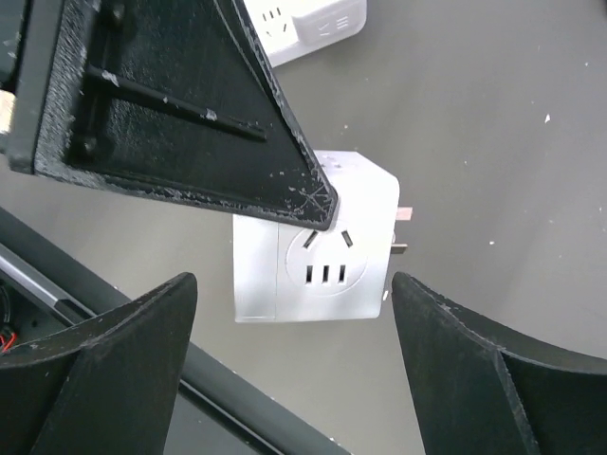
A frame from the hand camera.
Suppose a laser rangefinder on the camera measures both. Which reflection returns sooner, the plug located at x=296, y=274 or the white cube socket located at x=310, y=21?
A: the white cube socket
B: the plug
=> B
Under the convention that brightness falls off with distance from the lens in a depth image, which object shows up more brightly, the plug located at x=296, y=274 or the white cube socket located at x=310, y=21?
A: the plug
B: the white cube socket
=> A
